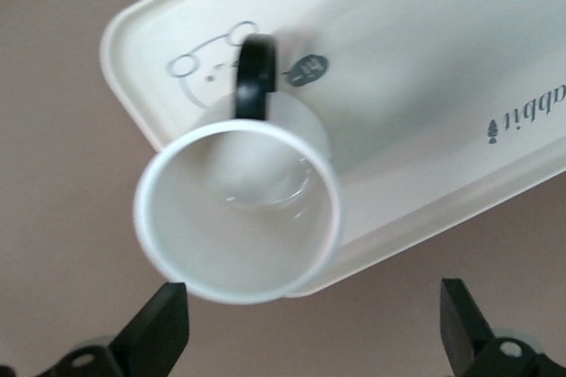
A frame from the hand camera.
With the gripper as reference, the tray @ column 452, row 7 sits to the right.
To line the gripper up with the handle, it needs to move 3.0 centimetres left.
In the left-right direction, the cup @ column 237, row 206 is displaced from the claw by 6.0 centimetres left.
